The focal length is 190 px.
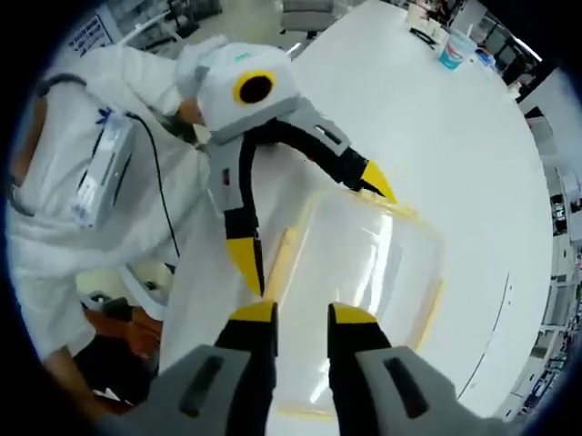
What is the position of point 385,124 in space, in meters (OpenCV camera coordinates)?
(0.129, -0.148, 0.248)

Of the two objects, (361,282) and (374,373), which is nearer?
(374,373)

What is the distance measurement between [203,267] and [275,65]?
21.3 cm

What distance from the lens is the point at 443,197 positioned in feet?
0.750

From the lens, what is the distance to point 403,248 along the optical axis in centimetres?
21.3

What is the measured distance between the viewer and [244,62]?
0.080 m

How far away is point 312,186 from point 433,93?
38.2 centimetres

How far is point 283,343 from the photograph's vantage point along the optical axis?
0.188 metres

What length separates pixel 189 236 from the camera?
8.19 inches

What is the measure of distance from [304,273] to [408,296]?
0.138 metres

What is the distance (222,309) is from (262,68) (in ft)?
0.762

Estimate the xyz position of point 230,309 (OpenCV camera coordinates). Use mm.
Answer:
(-81, 102, 193)

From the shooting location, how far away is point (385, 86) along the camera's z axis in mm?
269

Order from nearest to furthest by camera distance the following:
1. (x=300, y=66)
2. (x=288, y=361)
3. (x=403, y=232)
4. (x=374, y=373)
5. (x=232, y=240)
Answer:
1. (x=374, y=373)
2. (x=232, y=240)
3. (x=288, y=361)
4. (x=403, y=232)
5. (x=300, y=66)

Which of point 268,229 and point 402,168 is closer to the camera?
point 268,229

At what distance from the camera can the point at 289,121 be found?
14.4 centimetres

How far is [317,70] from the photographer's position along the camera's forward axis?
0.270 metres

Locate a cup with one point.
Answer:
(453,50)

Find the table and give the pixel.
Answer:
[473, 154]

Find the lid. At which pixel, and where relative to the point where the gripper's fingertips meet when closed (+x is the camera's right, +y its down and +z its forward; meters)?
[373, 263], offset (0.073, -0.006, 0.081)
